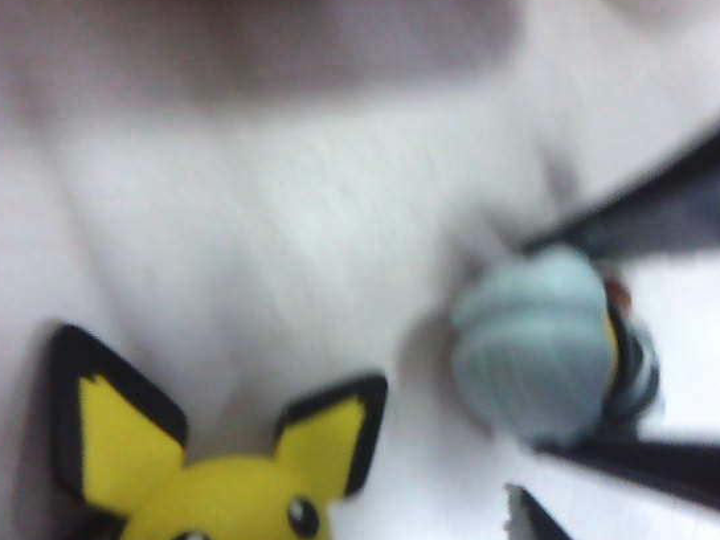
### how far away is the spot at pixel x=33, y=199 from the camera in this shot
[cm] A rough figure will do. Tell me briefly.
The estimated depth of the spot at pixel x=33, y=199 from the camera is 10 centimeters.

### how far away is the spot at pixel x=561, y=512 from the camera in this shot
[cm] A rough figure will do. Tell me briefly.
The estimated depth of the spot at pixel x=561, y=512 from the camera is 14 centimeters.

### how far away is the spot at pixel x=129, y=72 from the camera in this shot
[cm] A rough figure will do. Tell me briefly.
The estimated depth of the spot at pixel x=129, y=72 from the camera is 11 centimeters.

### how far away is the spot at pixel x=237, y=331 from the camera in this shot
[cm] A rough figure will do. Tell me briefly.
The estimated depth of the spot at pixel x=237, y=331 from the camera is 11 centimeters.

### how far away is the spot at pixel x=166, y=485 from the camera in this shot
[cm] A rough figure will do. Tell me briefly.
The estimated depth of the spot at pixel x=166, y=485 from the camera is 9 centimeters.

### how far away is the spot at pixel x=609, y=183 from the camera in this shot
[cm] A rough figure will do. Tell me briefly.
The estimated depth of the spot at pixel x=609, y=183 from the camera is 16 centimeters.

